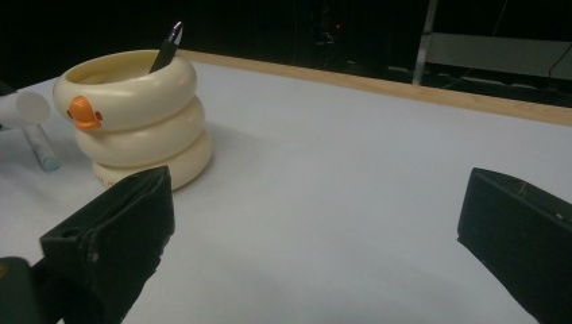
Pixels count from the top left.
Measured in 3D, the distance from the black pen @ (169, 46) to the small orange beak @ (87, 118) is 7.3cm.
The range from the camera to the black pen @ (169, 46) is 20.7cm.
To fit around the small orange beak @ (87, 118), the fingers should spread 2.0cm.
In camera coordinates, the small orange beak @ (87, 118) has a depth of 18.8cm.
